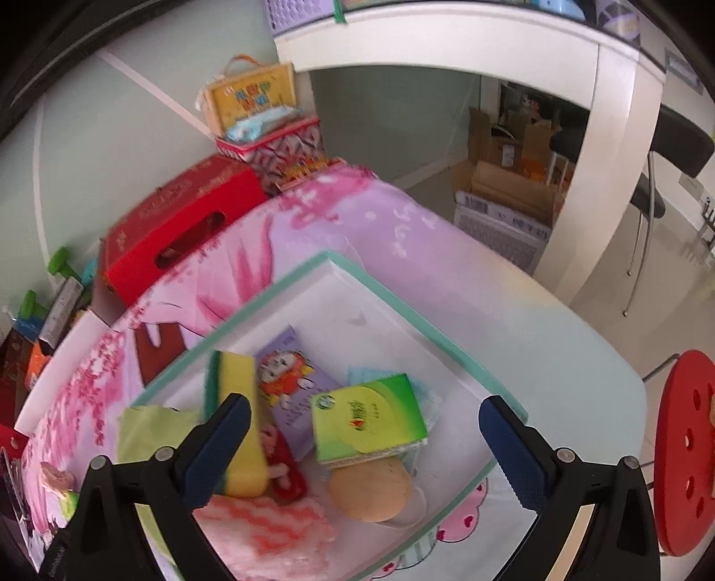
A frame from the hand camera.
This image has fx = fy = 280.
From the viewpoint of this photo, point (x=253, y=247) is 33 centimetres away.
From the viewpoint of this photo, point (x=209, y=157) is 52 centimetres away.
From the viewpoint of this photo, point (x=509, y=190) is 49 centimetres away.
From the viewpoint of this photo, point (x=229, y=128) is 44 centimetres away.
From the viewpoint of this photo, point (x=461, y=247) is 29 centimetres away.
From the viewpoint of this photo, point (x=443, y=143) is 114 centimetres away.
